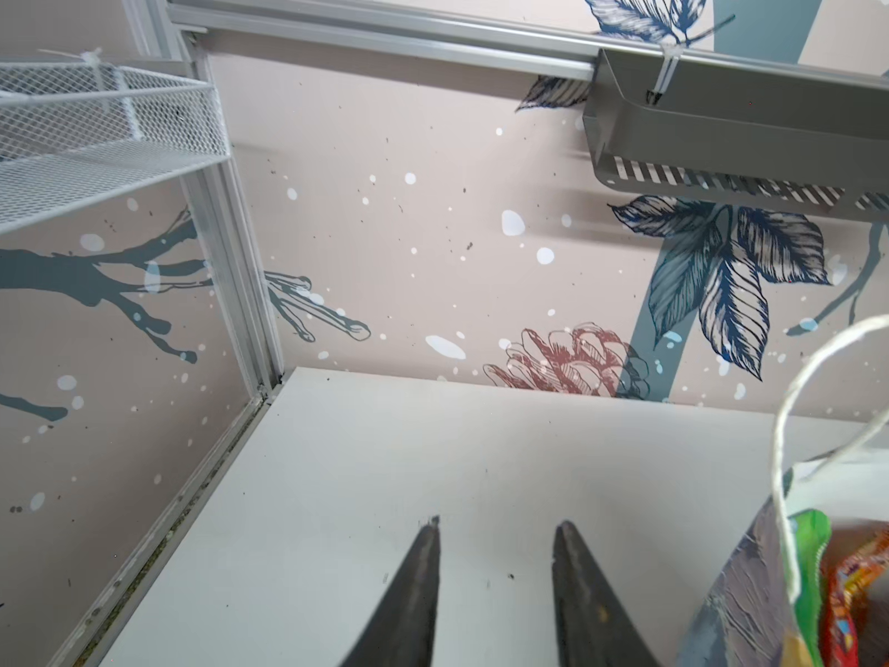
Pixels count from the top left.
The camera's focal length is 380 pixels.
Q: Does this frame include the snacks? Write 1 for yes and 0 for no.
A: 1
